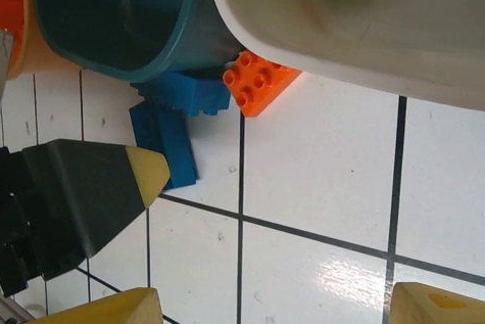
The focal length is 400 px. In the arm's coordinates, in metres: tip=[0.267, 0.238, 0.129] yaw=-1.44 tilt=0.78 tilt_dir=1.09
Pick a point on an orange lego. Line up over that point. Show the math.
Orange lego: at (255, 81)
Going straight down, the gripper lands at: (433, 219)
Error right in the picture ≈ -0.092 m
Error up in the picture ≈ 0.071 m
Picture right, in the arm's axes = (cos(yaw), sin(yaw)) = (cos(-1.44), sin(-1.44)) = (0.130, -0.991)
Picture up, in the arm's axes = (-sin(yaw), cos(yaw)) = (0.991, 0.130)
Move = error right · picture right + error up · picture up = -0.092 · (0.130, -0.991) + 0.071 · (0.991, 0.130) = (0.058, 0.100) m
New position = tip + move = (0.267, 0.238) + (0.058, 0.100) = (0.325, 0.338) m
Distance to move = √(0.058² + 0.100²) = 0.116 m
Lined up before the move (within 0.02 m)? 0.116 ≥ 0.02, so no
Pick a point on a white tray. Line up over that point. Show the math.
White tray: at (447, 33)
Going straight down, the gripper lands at: (433, 219)
Error right in the picture ≈ 0.007 m
Error up in the picture ≈ 0.083 m
Picture right, in the arm's axes = (cos(yaw), sin(yaw)) = (cos(-1.44), sin(-1.44)) = (0.130, -0.991)
Picture up, in the arm's axes = (-sin(yaw), cos(yaw)) = (0.991, 0.130)
Move = error right · picture right + error up · picture up = 0.007 · (0.130, -0.991) + 0.083 · (0.991, 0.130) = (0.083, 0.004) m
New position = tip + move = (0.267, 0.238) + (0.083, 0.004) = (0.350, 0.242) m
Distance to move = √(0.083² + 0.004²) = 0.083 m
Lined up before the move (within 0.02 m)? 0.083 ≥ 0.02, so no
